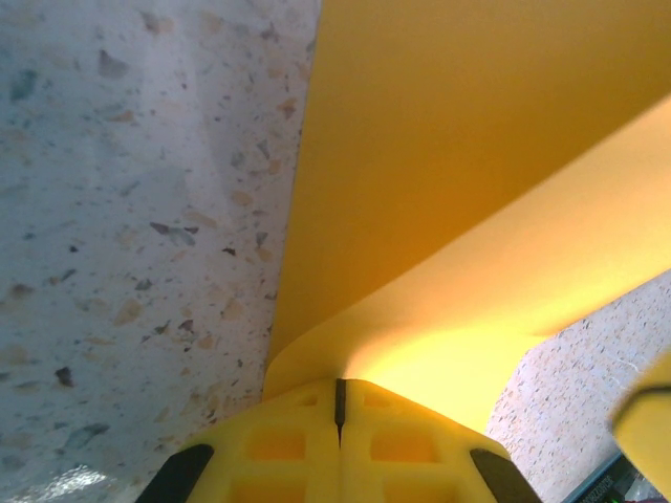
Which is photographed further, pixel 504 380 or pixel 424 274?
pixel 504 380

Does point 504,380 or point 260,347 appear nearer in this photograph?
point 260,347

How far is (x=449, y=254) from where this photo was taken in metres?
0.098

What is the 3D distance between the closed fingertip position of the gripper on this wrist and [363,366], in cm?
0.9

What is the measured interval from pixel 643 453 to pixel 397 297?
2.49 inches

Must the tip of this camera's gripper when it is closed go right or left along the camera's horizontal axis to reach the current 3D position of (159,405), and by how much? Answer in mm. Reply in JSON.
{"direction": "left", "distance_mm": 31}

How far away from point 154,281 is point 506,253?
92 mm

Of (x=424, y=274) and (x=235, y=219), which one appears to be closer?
(x=235, y=219)

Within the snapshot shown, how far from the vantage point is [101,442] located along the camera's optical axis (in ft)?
0.215

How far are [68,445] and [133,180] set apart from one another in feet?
0.141

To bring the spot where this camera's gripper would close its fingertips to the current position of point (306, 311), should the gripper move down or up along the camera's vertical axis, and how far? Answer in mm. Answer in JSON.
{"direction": "up", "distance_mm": 23}

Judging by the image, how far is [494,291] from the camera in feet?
0.388

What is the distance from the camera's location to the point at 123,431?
2.63 inches

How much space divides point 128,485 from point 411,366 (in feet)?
0.224

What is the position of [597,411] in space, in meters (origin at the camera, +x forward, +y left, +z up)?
(0.248, -0.161, -0.098)

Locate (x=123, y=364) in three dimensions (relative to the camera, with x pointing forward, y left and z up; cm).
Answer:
(6.2, 3.3, -1.7)

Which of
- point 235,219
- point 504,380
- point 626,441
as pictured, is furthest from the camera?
point 504,380

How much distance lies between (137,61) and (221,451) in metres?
0.055

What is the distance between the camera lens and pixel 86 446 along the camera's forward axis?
64 millimetres

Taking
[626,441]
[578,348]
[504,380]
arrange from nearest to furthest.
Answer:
[626,441] < [504,380] < [578,348]

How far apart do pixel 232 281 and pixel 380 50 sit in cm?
4.5

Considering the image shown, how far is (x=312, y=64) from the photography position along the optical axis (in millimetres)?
61

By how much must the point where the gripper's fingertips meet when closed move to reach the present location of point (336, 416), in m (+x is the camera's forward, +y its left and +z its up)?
(-0.021, 0.001, 0.005)

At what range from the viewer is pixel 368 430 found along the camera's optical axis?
6.8 centimetres

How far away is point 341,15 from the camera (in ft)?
0.197

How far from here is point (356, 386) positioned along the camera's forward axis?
0.085m

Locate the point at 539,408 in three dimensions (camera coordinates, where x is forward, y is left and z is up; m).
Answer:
(0.184, -0.093, -0.071)
